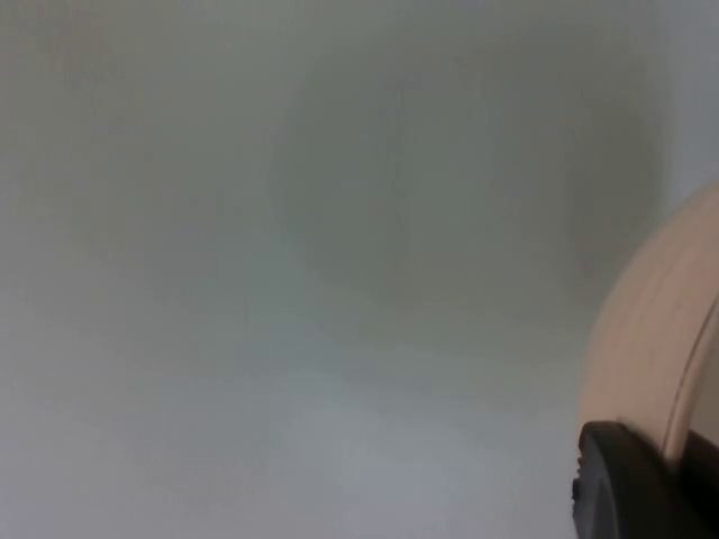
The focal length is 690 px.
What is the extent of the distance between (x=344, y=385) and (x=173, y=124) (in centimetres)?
10.6

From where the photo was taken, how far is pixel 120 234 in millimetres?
224

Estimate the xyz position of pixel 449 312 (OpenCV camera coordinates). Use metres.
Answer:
(0.032, 0.011, 0.252)

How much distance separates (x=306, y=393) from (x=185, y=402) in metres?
0.041

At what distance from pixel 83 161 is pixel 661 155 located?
0.686 ft

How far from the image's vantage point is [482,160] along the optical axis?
0.823ft

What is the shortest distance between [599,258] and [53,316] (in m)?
0.195

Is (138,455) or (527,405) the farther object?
(527,405)

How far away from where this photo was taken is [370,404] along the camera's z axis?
24.9 cm

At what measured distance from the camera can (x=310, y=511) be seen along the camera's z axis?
0.247 meters

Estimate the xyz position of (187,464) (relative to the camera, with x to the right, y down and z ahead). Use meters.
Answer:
(-0.060, 0.062, 0.235)

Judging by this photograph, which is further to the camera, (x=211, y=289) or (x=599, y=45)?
(x=599, y=45)

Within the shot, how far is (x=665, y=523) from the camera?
0.084 meters

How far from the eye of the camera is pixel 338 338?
244mm

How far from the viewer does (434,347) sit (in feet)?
0.830

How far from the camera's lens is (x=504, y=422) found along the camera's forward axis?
0.861 ft

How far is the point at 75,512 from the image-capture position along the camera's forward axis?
0.228 metres

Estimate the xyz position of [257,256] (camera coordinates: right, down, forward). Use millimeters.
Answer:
(-36, -9, 235)

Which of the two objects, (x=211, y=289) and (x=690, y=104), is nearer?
(x=211, y=289)

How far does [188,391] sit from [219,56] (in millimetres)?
111
